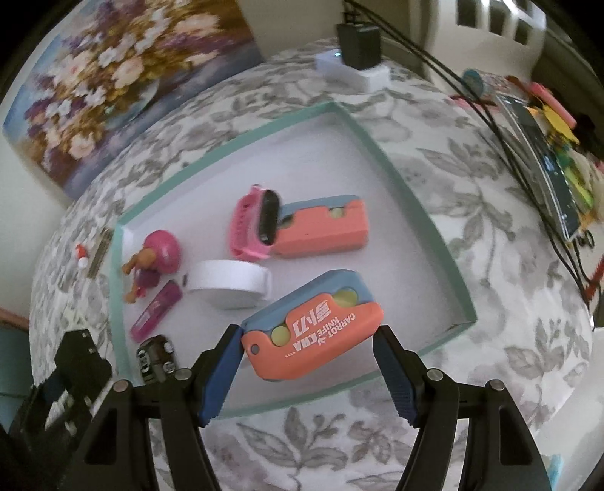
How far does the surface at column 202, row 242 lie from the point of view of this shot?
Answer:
around 20.5 centimeters
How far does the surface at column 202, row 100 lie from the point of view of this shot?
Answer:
around 31.6 centimeters
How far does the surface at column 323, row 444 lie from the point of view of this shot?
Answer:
around 13.2 centimeters
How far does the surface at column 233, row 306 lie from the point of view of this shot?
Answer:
around 17.0 centimeters
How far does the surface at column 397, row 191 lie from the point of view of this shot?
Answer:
around 16.6 centimeters
